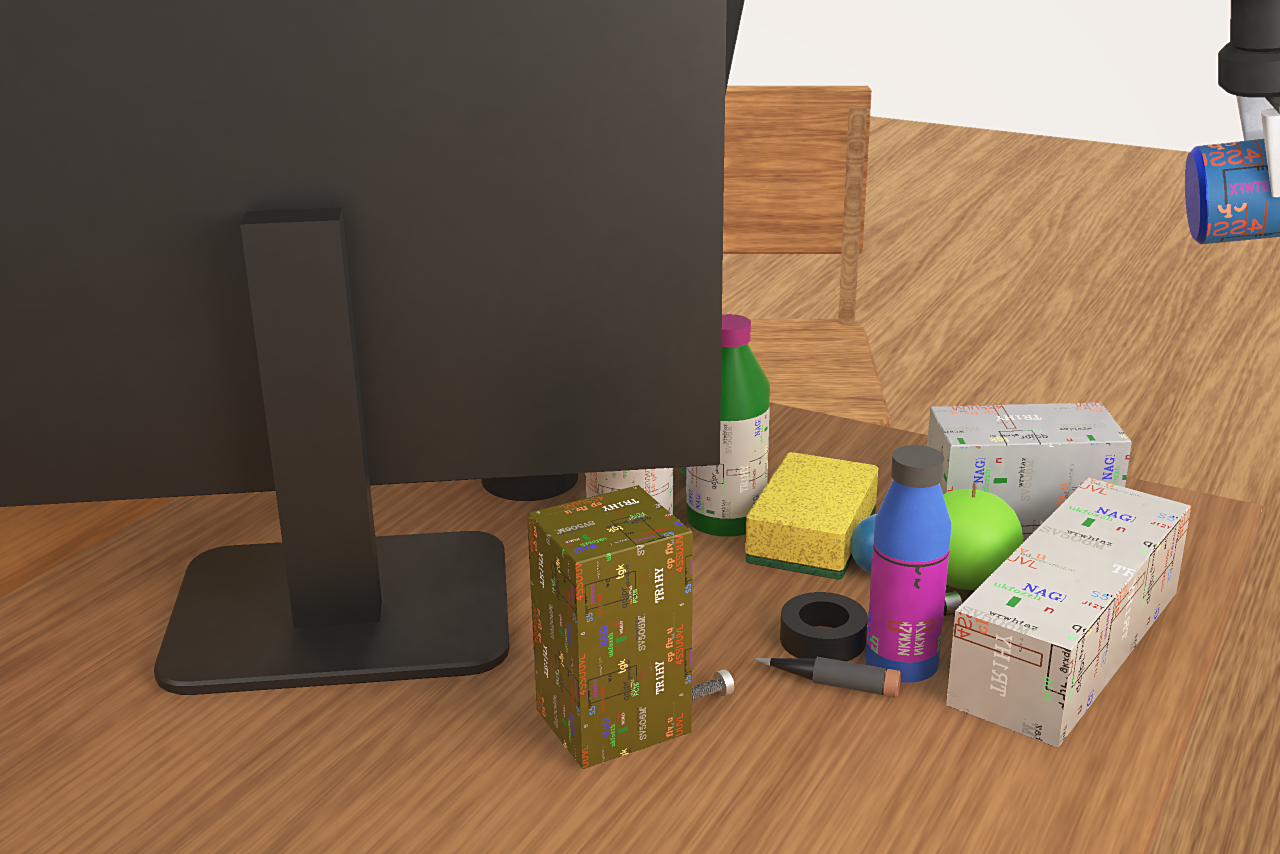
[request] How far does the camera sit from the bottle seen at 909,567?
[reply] Approx. 86.4 cm
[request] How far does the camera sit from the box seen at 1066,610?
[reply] Approx. 84.5 cm
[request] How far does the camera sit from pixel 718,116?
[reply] Approx. 85.7 cm
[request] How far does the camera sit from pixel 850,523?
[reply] Approx. 100.6 cm
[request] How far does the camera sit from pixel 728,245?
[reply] Approx. 238.9 cm
